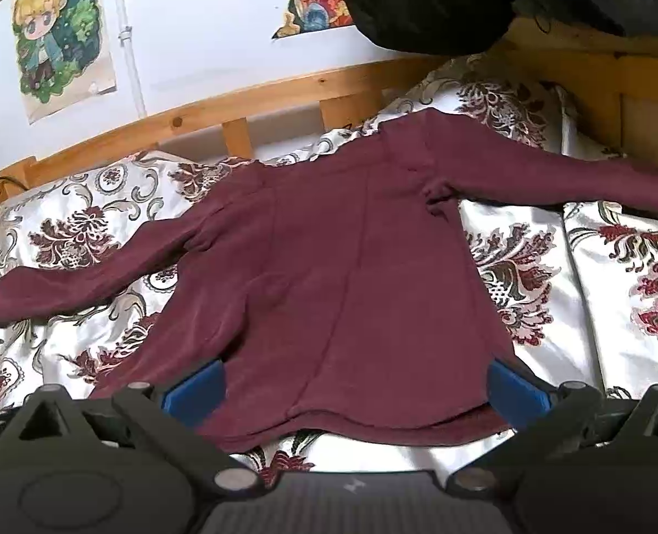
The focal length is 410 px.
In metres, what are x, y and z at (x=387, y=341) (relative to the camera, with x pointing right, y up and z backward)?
(0.045, -0.058, -0.311)

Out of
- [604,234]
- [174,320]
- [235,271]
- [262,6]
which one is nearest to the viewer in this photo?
[604,234]

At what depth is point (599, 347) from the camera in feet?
0.69

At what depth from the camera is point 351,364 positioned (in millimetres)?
297

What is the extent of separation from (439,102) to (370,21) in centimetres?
16.5

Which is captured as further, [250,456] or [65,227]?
[65,227]

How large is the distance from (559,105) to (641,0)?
10.17 inches

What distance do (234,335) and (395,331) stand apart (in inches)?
5.43

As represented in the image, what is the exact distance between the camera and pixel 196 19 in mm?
671

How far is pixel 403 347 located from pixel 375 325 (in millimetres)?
40

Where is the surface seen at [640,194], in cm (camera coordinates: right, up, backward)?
(28.6, 6.8, -29.2)

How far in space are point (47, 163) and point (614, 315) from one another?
37.78 inches

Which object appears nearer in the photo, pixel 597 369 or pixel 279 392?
pixel 597 369

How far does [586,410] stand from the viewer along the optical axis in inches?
2.80

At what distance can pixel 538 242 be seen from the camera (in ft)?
1.05

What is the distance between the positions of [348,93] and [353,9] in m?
0.21

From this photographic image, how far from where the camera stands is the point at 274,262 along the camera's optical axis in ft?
1.51

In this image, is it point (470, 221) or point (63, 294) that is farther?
point (63, 294)

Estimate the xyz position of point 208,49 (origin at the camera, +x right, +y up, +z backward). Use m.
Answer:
(-0.244, 0.427, -0.701)

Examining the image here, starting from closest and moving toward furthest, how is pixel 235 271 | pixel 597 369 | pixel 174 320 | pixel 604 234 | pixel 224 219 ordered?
pixel 597 369
pixel 604 234
pixel 174 320
pixel 235 271
pixel 224 219

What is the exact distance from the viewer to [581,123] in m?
0.48

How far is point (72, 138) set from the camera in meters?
0.74

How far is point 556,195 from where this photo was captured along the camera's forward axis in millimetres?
348
